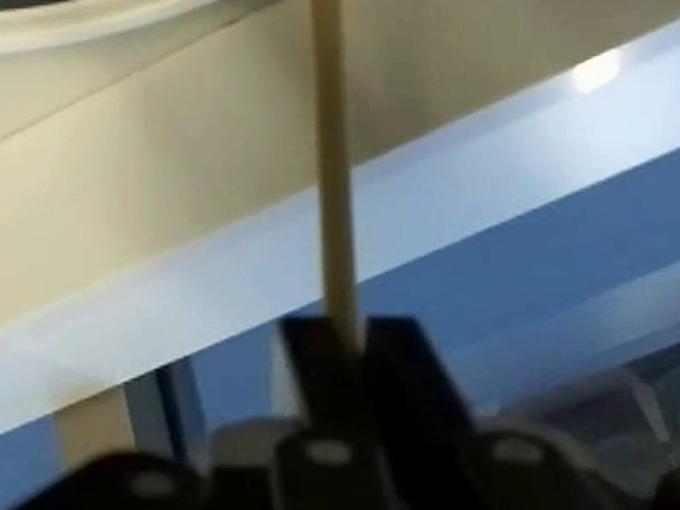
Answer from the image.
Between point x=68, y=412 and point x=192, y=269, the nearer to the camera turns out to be point x=192, y=269.
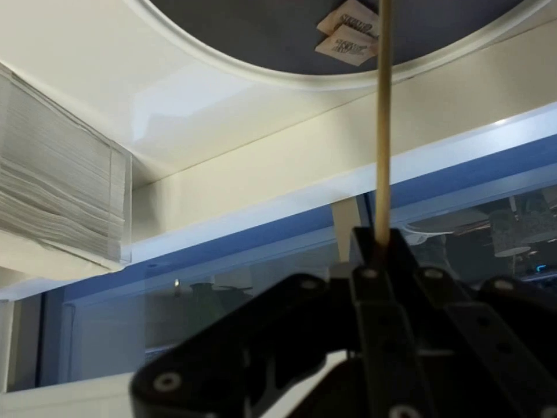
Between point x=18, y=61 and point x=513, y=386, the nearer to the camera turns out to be point x=513, y=386.
